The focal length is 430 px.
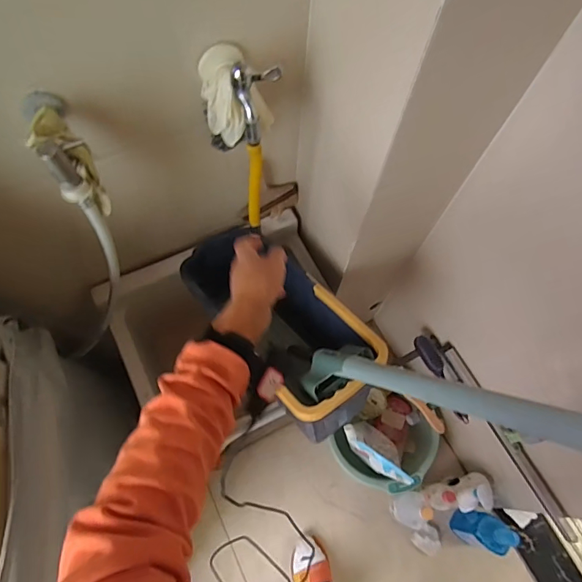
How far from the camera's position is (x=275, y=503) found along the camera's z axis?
1169 mm

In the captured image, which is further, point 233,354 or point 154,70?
point 154,70

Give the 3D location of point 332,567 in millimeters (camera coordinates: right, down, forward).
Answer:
(110, 742, 1158)

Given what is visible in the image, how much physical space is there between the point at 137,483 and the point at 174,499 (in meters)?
0.03

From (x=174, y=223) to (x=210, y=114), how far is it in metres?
0.36

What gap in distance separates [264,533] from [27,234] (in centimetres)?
95.2

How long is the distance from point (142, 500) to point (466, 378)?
902mm

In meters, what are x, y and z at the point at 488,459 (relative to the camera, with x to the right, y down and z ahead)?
(0.527, 0.450, 1.151)

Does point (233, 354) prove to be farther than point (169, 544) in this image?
Yes

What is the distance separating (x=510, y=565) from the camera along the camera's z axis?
1165 mm

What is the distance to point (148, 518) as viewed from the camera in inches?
11.20

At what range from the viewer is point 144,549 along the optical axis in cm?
26.7

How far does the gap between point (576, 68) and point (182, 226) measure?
0.74 metres

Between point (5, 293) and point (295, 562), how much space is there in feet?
3.12

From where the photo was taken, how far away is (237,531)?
1.19m

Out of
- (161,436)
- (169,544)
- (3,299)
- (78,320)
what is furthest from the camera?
(78,320)

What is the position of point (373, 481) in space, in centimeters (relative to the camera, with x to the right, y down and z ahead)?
(22.0, 50.6, 114.3)

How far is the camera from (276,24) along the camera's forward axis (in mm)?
872

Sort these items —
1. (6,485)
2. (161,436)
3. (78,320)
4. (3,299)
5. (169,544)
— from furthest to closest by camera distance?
1. (78,320)
2. (3,299)
3. (6,485)
4. (161,436)
5. (169,544)

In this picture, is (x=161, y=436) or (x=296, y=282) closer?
(x=161, y=436)

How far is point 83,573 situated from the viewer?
0.25 m

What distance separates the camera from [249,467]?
3.921ft

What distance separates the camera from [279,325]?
0.96 m
